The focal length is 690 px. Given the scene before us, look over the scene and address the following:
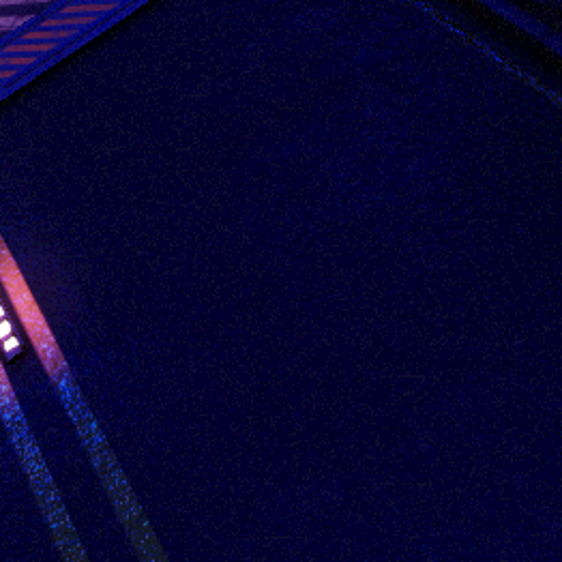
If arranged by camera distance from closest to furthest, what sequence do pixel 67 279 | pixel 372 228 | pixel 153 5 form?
1. pixel 372 228
2. pixel 67 279
3. pixel 153 5

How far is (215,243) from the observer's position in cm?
561

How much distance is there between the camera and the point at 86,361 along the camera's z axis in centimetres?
537

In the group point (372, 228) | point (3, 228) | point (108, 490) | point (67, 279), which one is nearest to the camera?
point (108, 490)

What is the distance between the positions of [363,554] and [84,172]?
402cm

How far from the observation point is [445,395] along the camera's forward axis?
474 cm

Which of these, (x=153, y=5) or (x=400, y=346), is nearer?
(x=400, y=346)

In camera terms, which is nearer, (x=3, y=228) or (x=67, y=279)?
(x=67, y=279)

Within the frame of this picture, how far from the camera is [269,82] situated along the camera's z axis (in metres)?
6.26

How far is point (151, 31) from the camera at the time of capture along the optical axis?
22.6 feet

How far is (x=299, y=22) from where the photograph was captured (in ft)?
21.4

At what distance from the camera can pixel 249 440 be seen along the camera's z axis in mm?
4851

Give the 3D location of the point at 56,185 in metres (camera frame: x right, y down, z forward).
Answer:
(-2.12, -0.91, 6.24)

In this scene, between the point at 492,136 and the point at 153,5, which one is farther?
the point at 153,5

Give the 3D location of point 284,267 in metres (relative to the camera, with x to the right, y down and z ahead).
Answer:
(0.00, -0.12, 5.39)

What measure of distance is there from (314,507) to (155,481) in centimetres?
113

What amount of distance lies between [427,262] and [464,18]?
2445 millimetres

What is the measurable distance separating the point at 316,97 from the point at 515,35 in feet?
5.62

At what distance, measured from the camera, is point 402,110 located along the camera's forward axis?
5820 mm

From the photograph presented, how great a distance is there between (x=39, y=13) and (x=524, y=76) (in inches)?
200

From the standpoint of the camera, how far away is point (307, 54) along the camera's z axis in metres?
6.31

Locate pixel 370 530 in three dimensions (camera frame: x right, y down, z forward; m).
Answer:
(0.53, 1.56, 4.46)

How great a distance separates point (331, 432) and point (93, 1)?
17.4 feet
